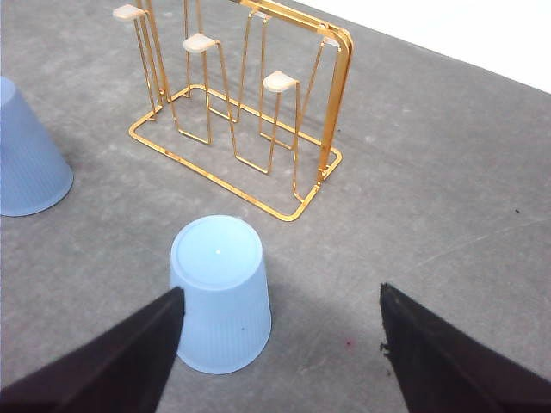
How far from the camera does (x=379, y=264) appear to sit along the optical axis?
37.4 cm

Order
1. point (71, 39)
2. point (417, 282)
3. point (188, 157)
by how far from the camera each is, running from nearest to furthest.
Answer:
1. point (417, 282)
2. point (188, 157)
3. point (71, 39)

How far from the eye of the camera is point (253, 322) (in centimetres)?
27.3

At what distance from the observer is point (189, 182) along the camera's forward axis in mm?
418

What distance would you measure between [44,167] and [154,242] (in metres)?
0.122

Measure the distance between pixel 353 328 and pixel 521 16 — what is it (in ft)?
1.693

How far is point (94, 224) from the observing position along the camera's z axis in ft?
1.225

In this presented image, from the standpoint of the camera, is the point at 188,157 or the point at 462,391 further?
the point at 188,157

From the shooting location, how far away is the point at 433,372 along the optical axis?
90 millimetres

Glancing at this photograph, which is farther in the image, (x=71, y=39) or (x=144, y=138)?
(x=71, y=39)

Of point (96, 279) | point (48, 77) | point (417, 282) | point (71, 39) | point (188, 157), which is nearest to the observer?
point (96, 279)

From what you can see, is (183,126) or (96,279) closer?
(96,279)

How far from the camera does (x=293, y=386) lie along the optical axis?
0.975 feet

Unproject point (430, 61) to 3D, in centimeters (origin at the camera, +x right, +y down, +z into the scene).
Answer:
(23.7, -23.1, 62.7)

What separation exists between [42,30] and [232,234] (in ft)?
1.781

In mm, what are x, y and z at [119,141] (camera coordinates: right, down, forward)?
(-188, -73, 448)

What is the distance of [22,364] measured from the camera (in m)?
0.289

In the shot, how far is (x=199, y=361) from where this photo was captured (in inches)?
11.31

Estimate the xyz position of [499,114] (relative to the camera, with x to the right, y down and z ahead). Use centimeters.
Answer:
(30.4, -12.7, 54.9)

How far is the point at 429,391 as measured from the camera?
9.2cm

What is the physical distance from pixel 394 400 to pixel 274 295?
0.408ft

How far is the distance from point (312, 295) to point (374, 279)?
62 millimetres

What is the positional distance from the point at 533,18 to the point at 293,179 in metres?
0.437
